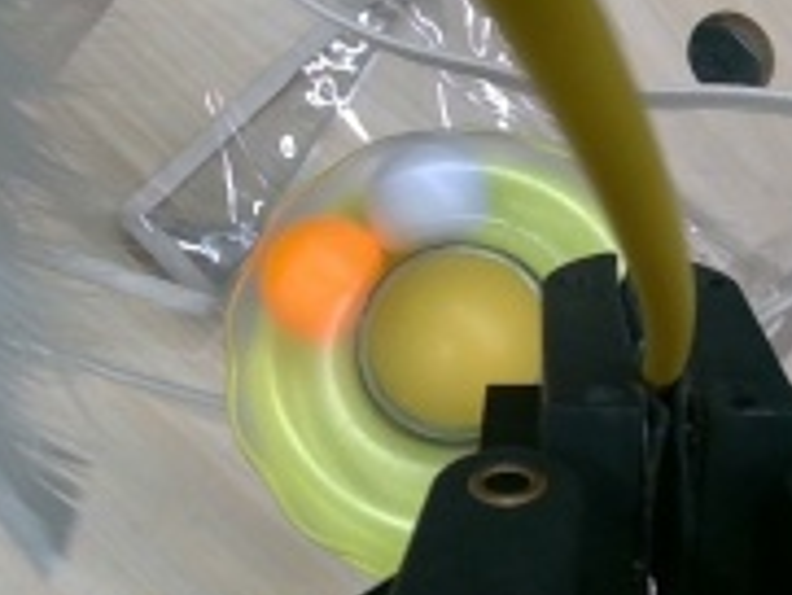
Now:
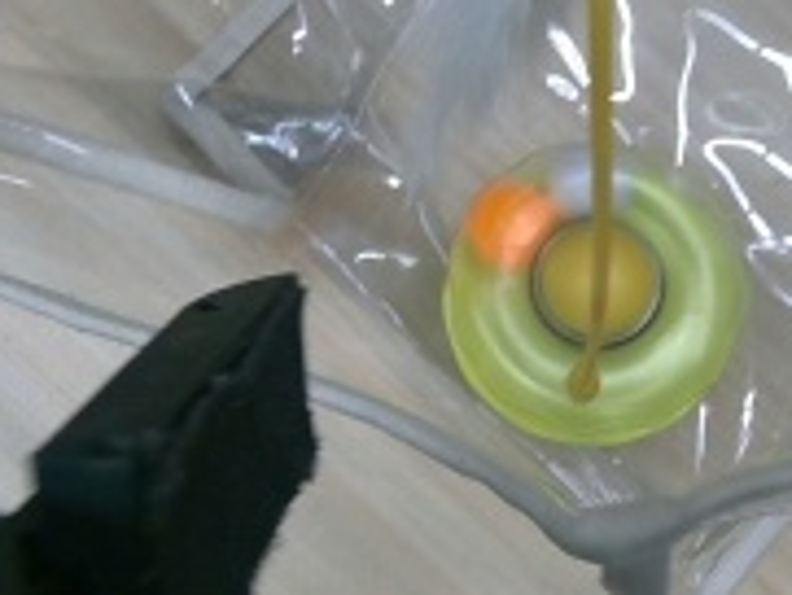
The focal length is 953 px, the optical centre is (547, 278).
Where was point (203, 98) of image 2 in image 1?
[151, 217]
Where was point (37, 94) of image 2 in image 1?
[24, 211]
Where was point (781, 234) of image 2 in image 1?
hidden
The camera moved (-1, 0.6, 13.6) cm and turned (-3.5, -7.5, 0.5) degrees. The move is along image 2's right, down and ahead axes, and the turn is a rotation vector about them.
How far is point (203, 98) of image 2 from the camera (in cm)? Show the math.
In image 1: (151, 217)
Lens distortion: small
Corrected for the turn = (151, 217) rotated by (3.5, 7.5, -0.5) degrees = (288, 165)
Parallax in x = 288 - 203 = 85 px
Pixels from centre = 288 - 547 = -259 px
Depth = (focal length * move right - pixels from centre * move ahead) / parallax = (953 * (-1) - (-259) * 13.6) / 85 = (-953 - (-3522.4)) / 85 = 2569.4 / 85 = 30.2 cm
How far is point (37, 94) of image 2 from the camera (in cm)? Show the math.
In image 1: (24, 211)
Lens distortion: small
Corrected for the turn = (24, 211) rotated by (3.5, 7.5, -0.5) degrees = (173, 162)
Parallax in x = 173 - 37 = 136 px
Pixels from centre = 173 - 547 = -374 px
Depth = (focal length * move right - pixels from centre * move ahead) / parallax = (953 * (-1) - (-374) * 13.6) / 136 = (-953 - (-5086.4)) / 136 = 4133.4 / 136 = 30.4 cm
